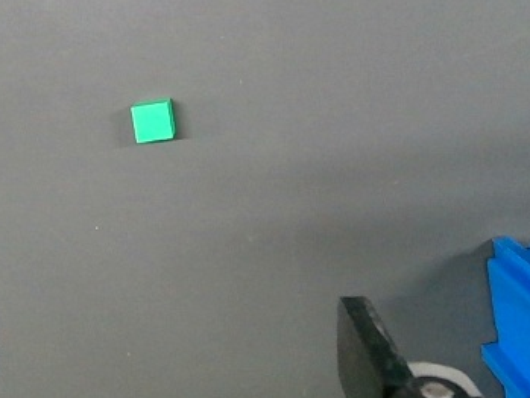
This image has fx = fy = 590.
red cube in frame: no
can see the green cube: yes
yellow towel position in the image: no yellow towel visible
